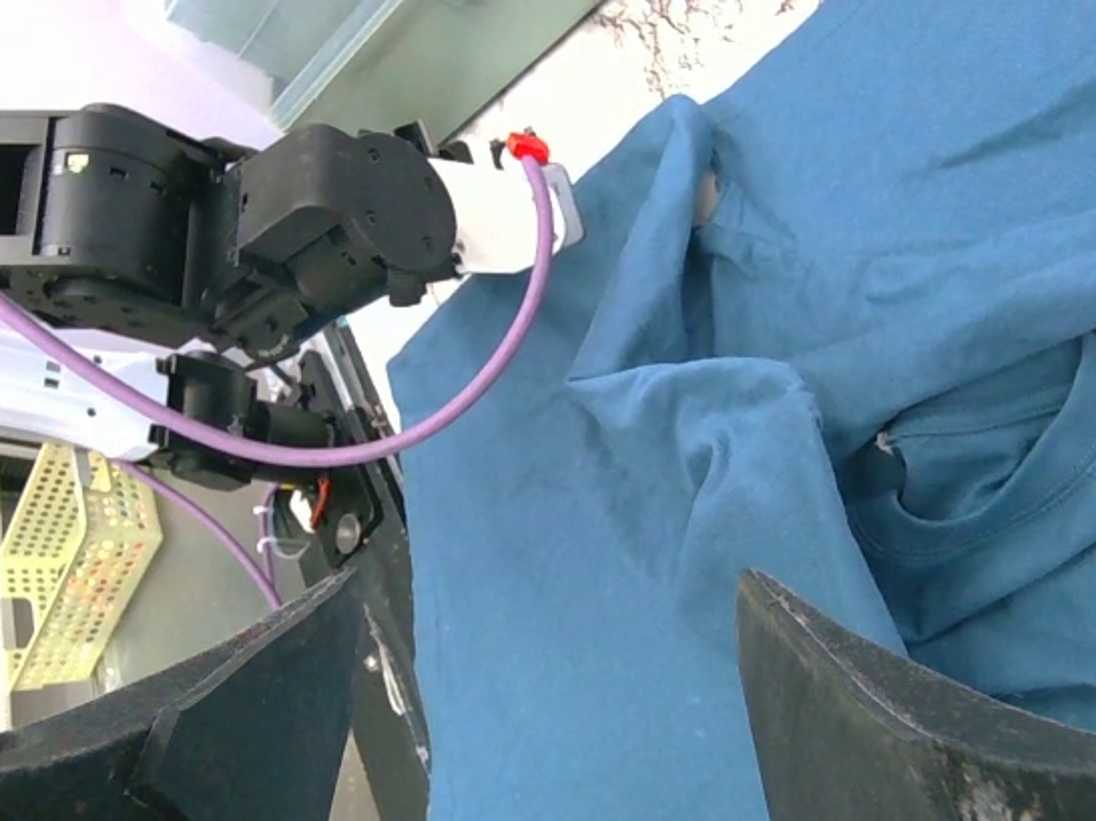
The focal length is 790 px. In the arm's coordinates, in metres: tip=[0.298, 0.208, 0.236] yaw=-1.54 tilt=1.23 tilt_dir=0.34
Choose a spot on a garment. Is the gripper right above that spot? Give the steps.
Garment: pixel (966, 185)
Spot straight below the gripper: (921, 633)
Error right in the picture ≈ 0.039 m
Error up in the picture ≈ 0.180 m
Picture right, in the arm's axes = (cos(yaw), sin(yaw)) = (cos(-1.54), sin(-1.54)) = (0.031, -1.000)
Picture up, in the arm's axes = (-sin(yaw), cos(yaw)) = (1.000, 0.031)
Move = error right · picture right + error up · picture up = 0.039 · (0.031, -1.000) + 0.180 · (1.000, 0.031) = (0.181, -0.033) m
Target = tip + move = (0.298, 0.208) + (0.181, -0.033) = (0.479, 0.175) m
Length of the move = √(0.181² + (-0.033)²) = 0.184 m
Lined up (within 0.02 m)? 0.184 ≥ 0.02, so no
